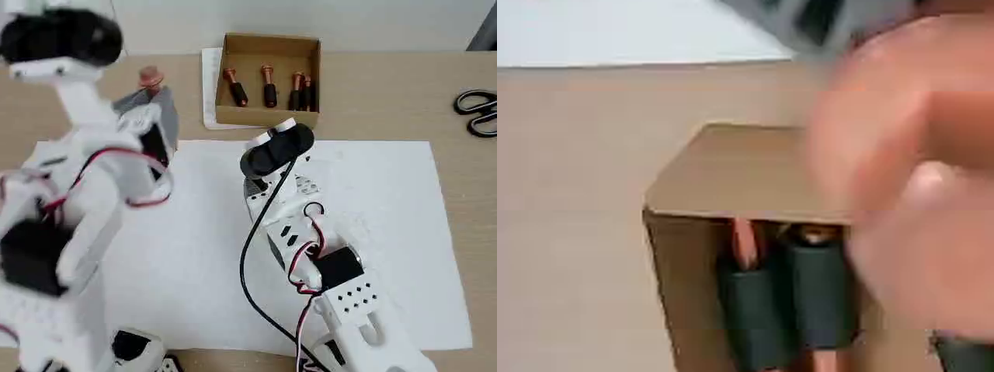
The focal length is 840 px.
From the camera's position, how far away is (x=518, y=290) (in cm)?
42.8

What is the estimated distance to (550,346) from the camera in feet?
1.386

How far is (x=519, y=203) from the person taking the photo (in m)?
0.432

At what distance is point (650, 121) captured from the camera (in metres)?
0.419

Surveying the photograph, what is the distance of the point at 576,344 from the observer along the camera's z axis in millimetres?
420

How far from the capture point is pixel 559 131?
1.412ft

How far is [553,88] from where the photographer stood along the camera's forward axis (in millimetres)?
433

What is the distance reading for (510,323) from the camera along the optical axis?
1.402 ft
